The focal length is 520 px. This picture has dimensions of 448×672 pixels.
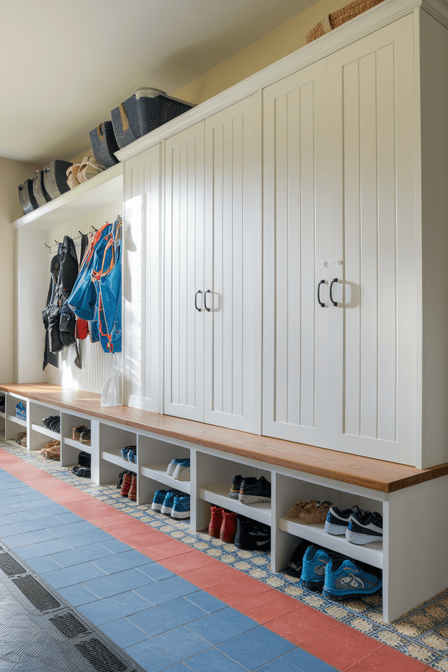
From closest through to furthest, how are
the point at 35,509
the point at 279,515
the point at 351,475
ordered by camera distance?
the point at 351,475, the point at 279,515, the point at 35,509

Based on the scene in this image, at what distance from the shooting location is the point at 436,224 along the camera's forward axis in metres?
2.06

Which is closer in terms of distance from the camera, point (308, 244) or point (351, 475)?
point (351, 475)

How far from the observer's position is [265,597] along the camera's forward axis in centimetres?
201

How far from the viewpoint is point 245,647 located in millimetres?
1669

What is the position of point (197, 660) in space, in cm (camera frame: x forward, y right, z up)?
(160, -8, -100)

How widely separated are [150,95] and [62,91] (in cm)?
109

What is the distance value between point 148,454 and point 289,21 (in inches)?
109

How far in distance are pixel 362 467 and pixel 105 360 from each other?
3280 millimetres

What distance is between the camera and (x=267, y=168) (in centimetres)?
263

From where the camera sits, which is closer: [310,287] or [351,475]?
[351,475]

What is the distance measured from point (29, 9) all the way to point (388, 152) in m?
2.42

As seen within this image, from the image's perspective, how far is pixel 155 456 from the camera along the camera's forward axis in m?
3.24

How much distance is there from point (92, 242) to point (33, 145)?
173 cm

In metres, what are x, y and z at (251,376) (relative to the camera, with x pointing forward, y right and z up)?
(2.73, 0.14, -0.21)

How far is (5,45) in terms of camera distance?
3.50 metres

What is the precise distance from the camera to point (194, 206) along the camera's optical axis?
3.13 metres

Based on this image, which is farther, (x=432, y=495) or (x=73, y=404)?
(x=73, y=404)

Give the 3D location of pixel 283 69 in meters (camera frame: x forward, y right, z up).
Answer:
(2.54, 0.29, 1.29)

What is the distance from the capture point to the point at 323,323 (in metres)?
2.33

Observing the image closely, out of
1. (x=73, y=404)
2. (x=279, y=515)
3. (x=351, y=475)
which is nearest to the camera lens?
(x=351, y=475)

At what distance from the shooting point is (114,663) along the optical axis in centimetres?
157

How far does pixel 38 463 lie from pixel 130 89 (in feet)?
10.2
